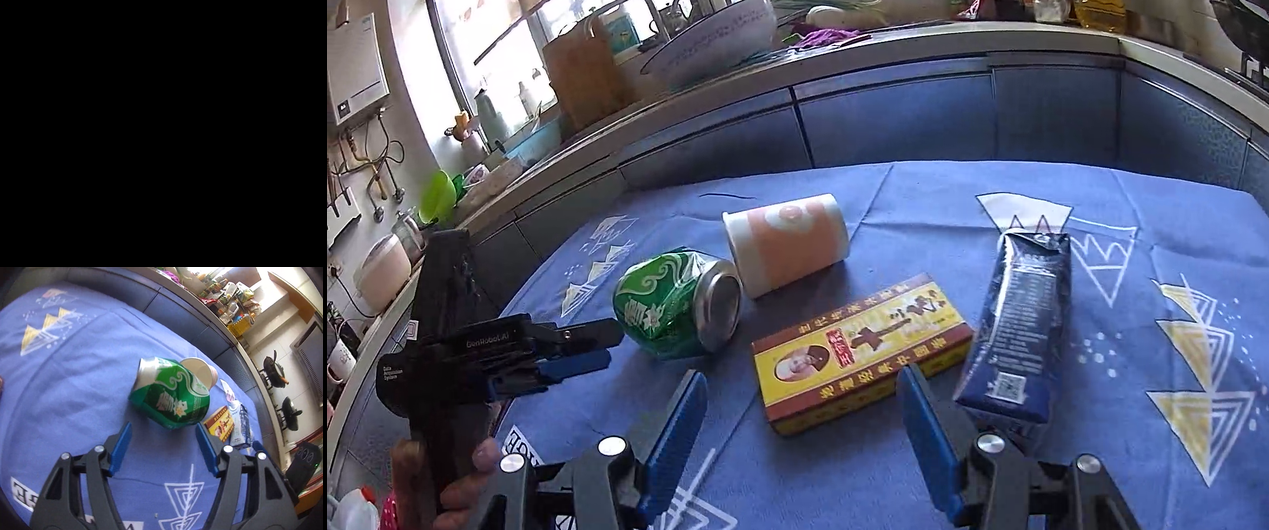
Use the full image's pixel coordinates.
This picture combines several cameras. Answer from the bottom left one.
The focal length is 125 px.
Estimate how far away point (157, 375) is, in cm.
13.2
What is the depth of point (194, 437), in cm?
20.8
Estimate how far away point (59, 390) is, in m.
0.109
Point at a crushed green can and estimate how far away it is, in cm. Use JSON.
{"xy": [171, 394], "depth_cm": 14.6}
